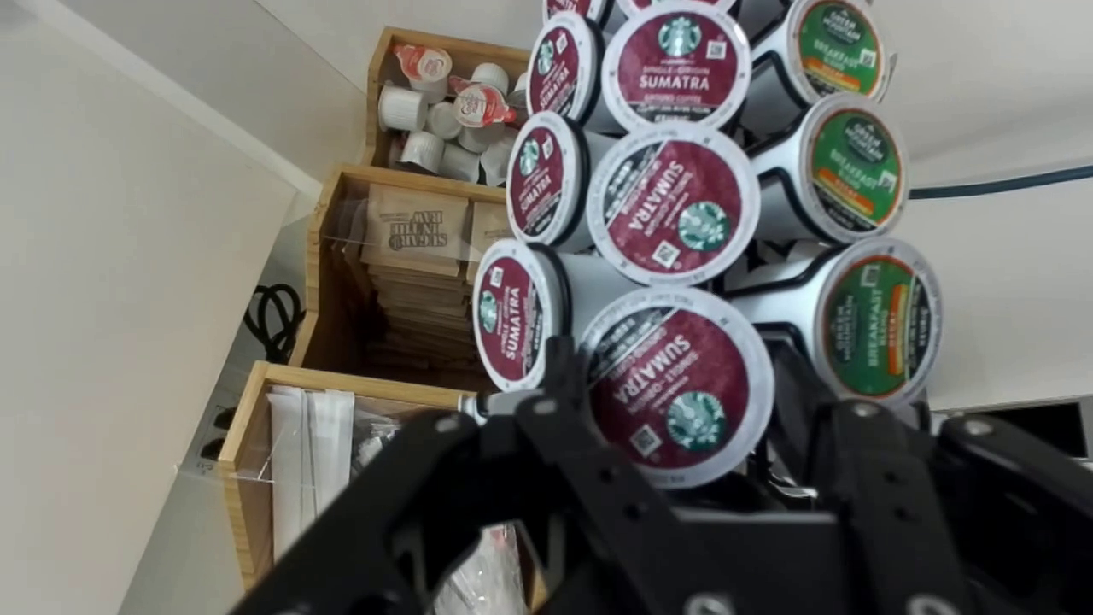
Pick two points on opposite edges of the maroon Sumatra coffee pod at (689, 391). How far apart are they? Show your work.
Physical span ≈ 4.7 cm
Edges: (602, 309), (752, 450)
Apparent span = √((752 − 602)² + (450 − 309)²) = 206 px
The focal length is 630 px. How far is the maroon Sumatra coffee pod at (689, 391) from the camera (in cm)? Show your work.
Distance from the camera = focal length × physical span / apparent span = 630 × 4.7 / 206 = 14.4 cm
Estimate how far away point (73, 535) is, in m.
0.32
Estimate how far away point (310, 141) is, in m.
0.47
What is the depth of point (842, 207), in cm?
16.6
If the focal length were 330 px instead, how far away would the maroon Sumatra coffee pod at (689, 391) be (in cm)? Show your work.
Distance from the camera = focal length × physical span / apparent span = 330 × 4.7 / 206 = 7.5 cm
